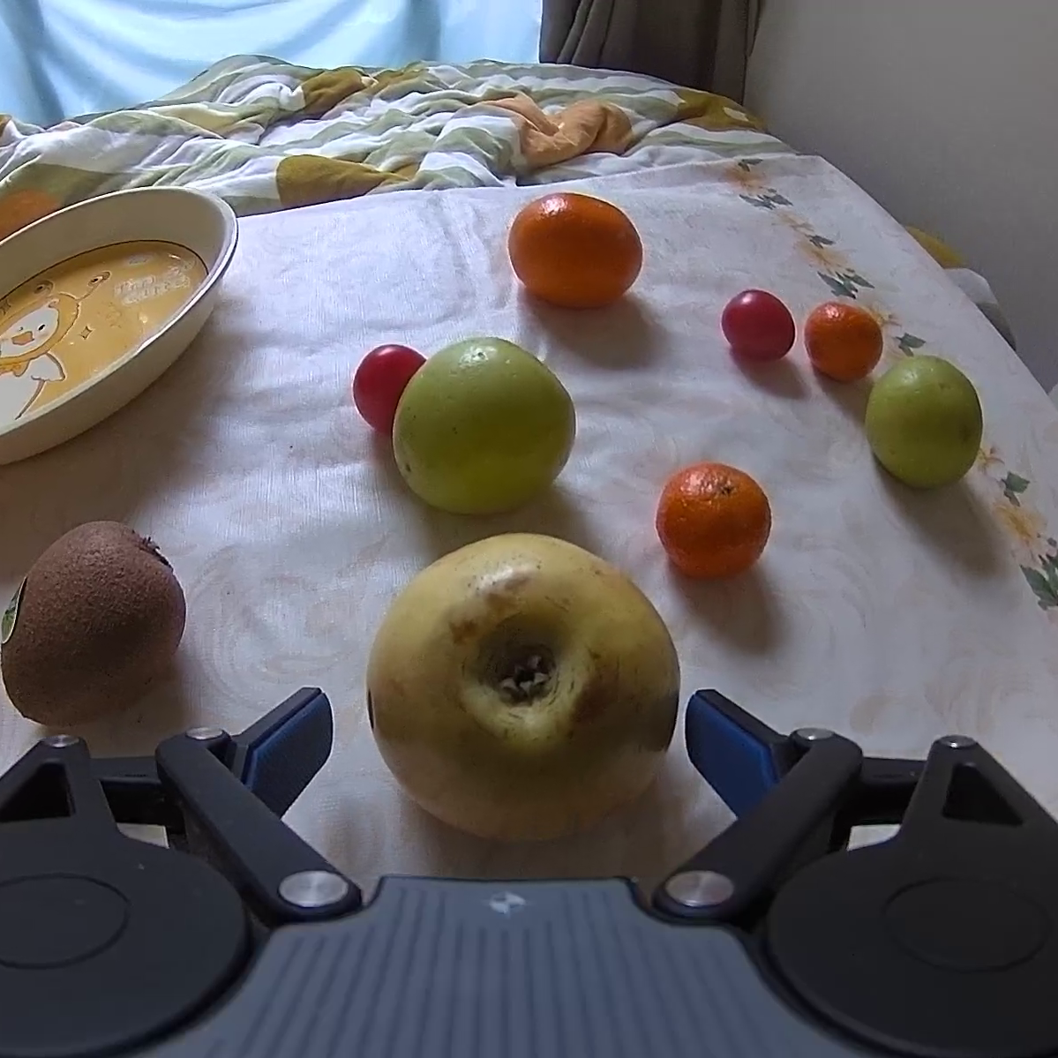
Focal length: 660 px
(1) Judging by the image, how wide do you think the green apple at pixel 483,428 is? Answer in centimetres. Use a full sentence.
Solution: To fit around the green apple at pixel 483,428, the fingers should spread 5.2 cm.
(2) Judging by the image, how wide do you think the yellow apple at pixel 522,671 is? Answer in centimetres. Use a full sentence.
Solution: To fit around the yellow apple at pixel 522,671, the fingers should spread 6.3 cm.
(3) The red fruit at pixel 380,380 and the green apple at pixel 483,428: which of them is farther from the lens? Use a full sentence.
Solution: As for the red fruit at pixel 380,380 and the green apple at pixel 483,428, the farther away is the red fruit.
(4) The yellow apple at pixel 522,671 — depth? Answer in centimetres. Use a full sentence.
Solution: From the viewpoint of this photo, the yellow apple at pixel 522,671 is 12.4 cm away.
